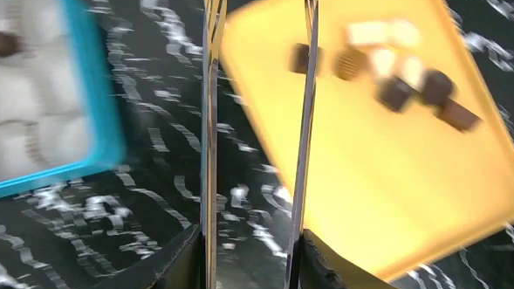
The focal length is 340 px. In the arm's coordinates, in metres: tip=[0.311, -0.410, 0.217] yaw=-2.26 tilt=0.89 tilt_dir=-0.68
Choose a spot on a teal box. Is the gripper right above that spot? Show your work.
Teal box: pixel (97, 92)
Spot straight below the gripper: (255, 216)
Gap right in the picture ≈ -0.154 m
Gap up in the picture ≈ 0.117 m
Picture right, in the arm's axes = (cos(yaw), sin(yaw)) = (cos(-2.26), sin(-2.26)) = (-0.636, -0.772)
Picture up, in the arm's axes = (-sin(yaw), cos(yaw)) = (0.772, -0.636)
Move = gap right * picture right + gap up * picture up = -0.154 * (-0.636, -0.772) + 0.117 * (0.772, -0.636) = (0.188, 0.044) m
Target = tip + move = (0.311, -0.410) + (0.188, 0.044) = (0.499, -0.366) m
Distance to move = sqrt(0.188^2 + 0.044^2) = 0.193 m
Lined up (within 0.02 m)? 0.193 >= 0.02, so no
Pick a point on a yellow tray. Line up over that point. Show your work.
Yellow tray: pixel (394, 189)
Spot straight below the gripper: (255, 216)
Gap right in the picture ≈ 0.141 m
Gap up in the picture ≈ 0.030 m
Picture right, in the arm's axes = (cos(yaw), sin(yaw)) = (cos(-2.26), sin(-2.26)) = (-0.636, -0.772)
Picture up, in the arm's axes = (-sin(yaw), cos(yaw)) = (0.772, -0.636)
Move = gap right * picture right + gap up * picture up = 0.141 * (-0.636, -0.772) + 0.030 * (0.772, -0.636) = (-0.067, -0.128) m
Target = tip + move = (0.311, -0.410) + (-0.067, -0.128) = (0.244, -0.538) m
Distance to move = sqrt((-0.067)^2 + (-0.128)^2) = 0.144 m
Already lined up (within 0.02 m)? 0.144 >= 0.02, so no
